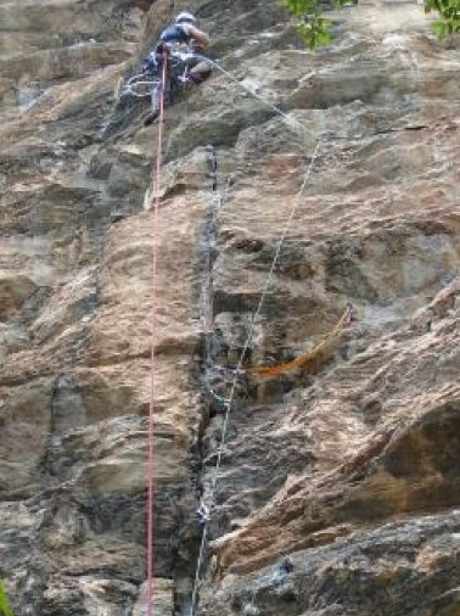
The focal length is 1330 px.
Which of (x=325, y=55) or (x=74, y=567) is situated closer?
(x=74, y=567)

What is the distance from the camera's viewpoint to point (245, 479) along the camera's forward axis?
5.54 m

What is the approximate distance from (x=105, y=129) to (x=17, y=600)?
587cm

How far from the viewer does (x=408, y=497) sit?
4.60 metres

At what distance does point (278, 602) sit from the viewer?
13.9 ft

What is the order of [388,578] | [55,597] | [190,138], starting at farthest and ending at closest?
1. [190,138]
2. [55,597]
3. [388,578]

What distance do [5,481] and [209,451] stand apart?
37.6 inches

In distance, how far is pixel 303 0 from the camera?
233 inches

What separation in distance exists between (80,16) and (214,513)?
908 centimetres

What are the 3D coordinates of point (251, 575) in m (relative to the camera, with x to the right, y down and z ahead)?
(0.07, 0.93, 4.57)

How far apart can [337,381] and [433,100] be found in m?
3.39

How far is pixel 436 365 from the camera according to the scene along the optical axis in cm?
553

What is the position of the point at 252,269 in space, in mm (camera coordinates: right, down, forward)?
(120, -204, 7230)

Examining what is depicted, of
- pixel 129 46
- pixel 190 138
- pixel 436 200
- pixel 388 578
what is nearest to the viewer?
pixel 388 578

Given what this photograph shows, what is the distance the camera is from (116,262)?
7.72 m

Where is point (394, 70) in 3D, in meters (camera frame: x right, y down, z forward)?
(1.12, -1.61, 9.25)

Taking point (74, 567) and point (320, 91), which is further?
point (320, 91)

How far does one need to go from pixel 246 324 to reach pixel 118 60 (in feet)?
21.3

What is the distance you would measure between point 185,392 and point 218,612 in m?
1.86

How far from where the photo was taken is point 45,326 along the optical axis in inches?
293

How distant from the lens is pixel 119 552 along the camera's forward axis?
533 centimetres

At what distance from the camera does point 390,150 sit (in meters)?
8.22

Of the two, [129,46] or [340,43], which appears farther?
[129,46]
